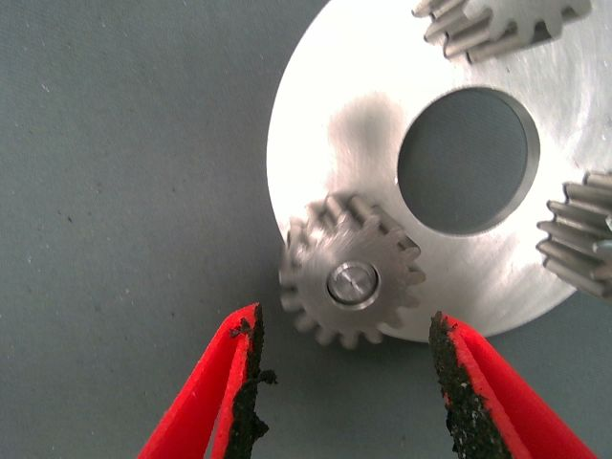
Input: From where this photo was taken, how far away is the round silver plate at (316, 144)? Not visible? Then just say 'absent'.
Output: Close to 0.127 m.
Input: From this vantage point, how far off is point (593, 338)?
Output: I'd say 0.163 m.
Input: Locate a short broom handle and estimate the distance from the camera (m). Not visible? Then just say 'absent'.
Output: absent
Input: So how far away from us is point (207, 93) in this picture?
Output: Depth: 0.126 m.
